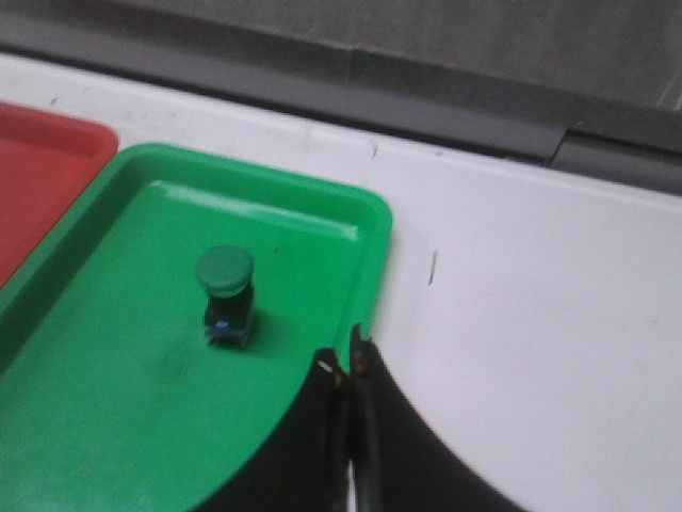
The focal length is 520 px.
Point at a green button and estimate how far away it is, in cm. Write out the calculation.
Position in the image: (226, 266)
Edges: (206, 288), (244, 250)
Apparent size = √((244 − 206)² + (288 − 250)²) = 54 px
Real size ≈ 3.6 cm
Depth = focal length × real size / apparent size = 520 × 3.6 / 54 = 34.7 cm
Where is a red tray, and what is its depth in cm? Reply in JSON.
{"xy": [53, 155], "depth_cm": 51.0}
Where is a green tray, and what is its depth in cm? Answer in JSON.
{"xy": [129, 415], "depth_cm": 35.1}
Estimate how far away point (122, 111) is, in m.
0.566
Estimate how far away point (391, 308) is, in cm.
42.7
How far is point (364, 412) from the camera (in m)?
0.085
